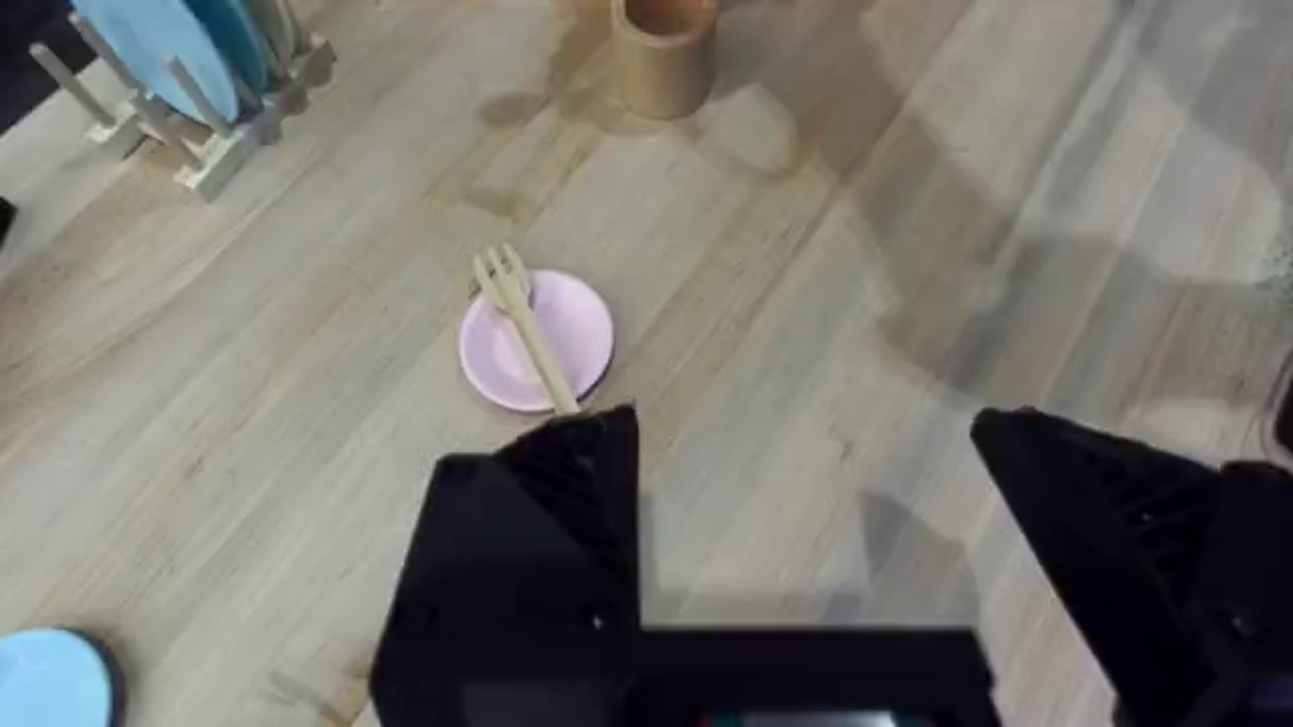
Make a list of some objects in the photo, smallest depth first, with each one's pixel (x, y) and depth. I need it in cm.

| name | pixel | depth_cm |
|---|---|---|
| wooden fork | [500, 273] | 38.6 |
| pink plate | [576, 324] | 38.6 |
| wooden cup | [663, 49] | 39.5 |
| wooden dish rack | [207, 168] | 41.9 |

